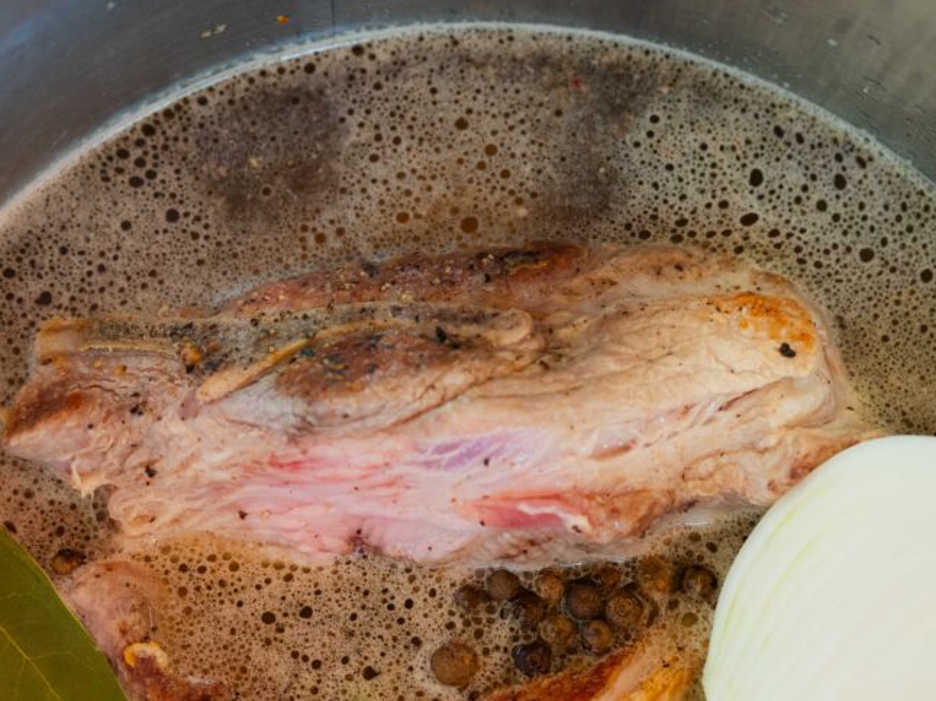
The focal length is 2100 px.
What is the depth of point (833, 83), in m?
0.348
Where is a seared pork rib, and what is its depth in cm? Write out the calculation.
Location: (444, 404)
Opposite edges: (5, 435), (842, 381)
Size in the image = sqrt((842 - 5)**2 + (435 - 381)**2) = 839 px
True size ~ 13.1 cm
Distance from the camera = focal length * true size / size in the image = 2100 * 13.1 / 839 = 32.8 cm
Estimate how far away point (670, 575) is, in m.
0.339
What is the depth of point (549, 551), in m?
0.336
